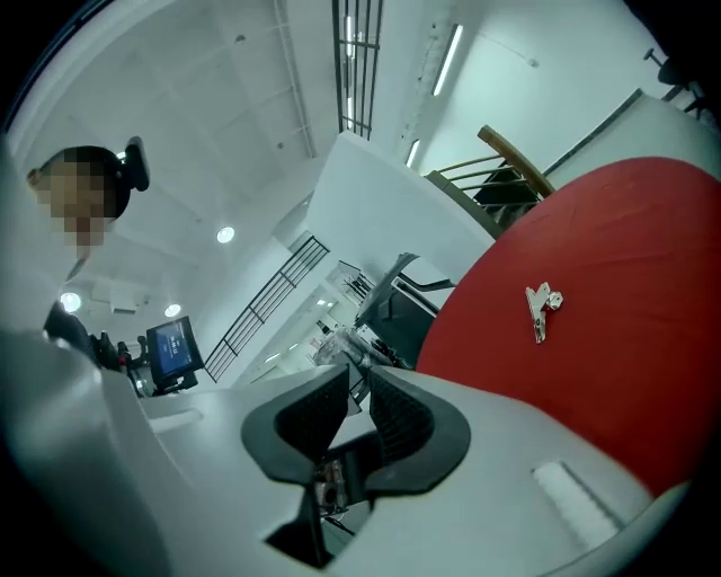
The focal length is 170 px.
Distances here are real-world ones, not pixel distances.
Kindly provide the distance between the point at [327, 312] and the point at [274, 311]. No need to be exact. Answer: 183 cm
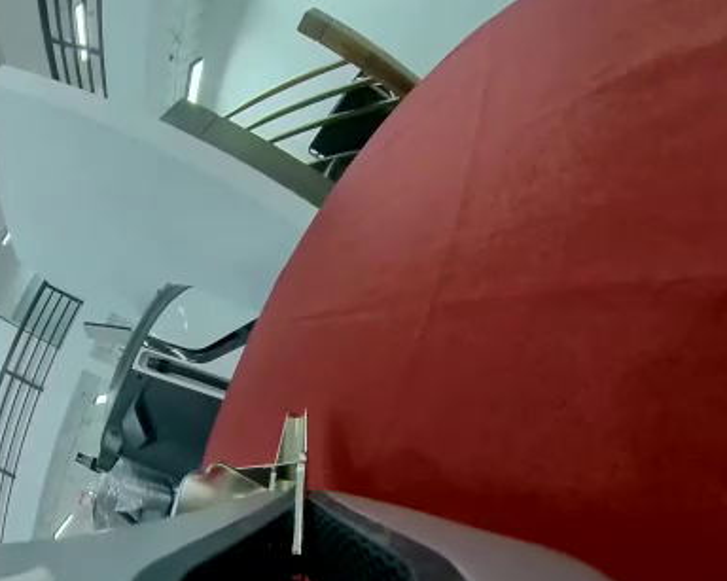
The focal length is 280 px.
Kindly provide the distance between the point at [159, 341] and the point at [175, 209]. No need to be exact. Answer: 48 cm
